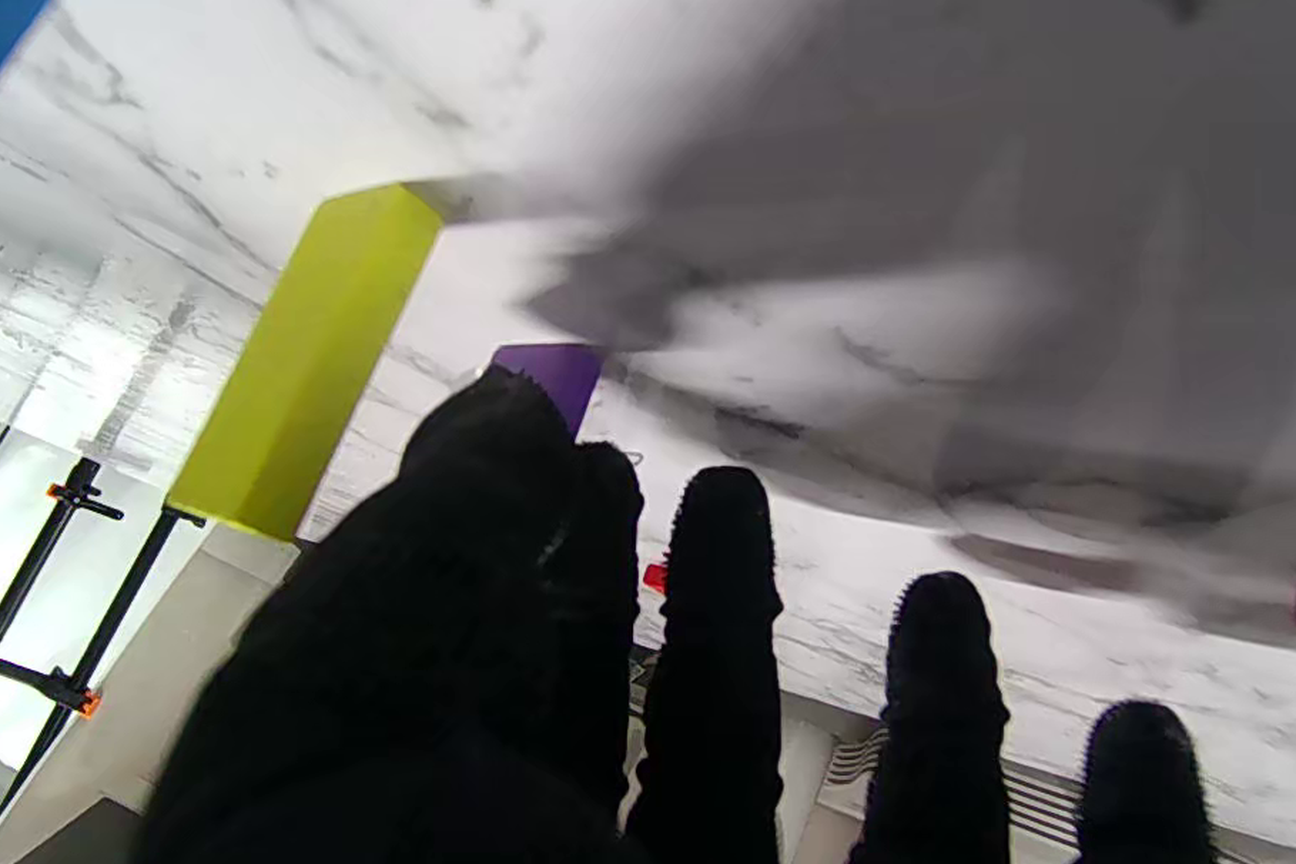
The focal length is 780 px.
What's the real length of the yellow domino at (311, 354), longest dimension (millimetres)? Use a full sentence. Taking its longest dimension, the yellow domino at (311, 354) measures about 43 millimetres.
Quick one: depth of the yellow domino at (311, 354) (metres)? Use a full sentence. The yellow domino at (311, 354) lies at roughly 0.086 metres from the camera.
